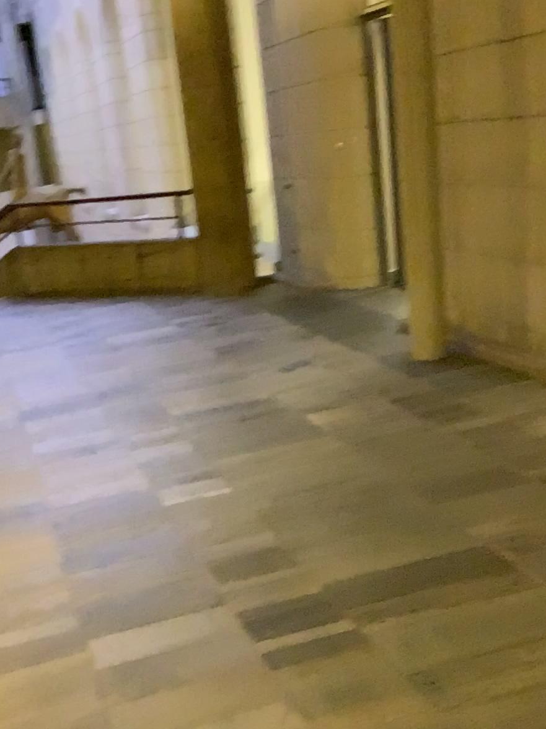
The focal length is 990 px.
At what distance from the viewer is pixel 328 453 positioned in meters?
4.36

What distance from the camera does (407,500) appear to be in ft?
12.3

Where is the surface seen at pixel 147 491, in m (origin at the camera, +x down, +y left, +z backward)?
(0.54, 0.54, -4.19)

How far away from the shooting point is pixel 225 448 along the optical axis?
4.57 metres

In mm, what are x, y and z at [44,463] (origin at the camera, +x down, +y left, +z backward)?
(469, 1083, -4672)

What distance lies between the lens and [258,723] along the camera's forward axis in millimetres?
2428

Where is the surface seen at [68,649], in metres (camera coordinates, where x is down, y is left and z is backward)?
(0.85, 0.61, -2.91)

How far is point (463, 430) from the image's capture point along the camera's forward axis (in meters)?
4.45

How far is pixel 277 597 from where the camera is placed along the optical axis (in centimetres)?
311

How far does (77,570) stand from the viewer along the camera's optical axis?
3.48 metres

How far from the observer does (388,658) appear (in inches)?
105

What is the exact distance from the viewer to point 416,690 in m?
2.50
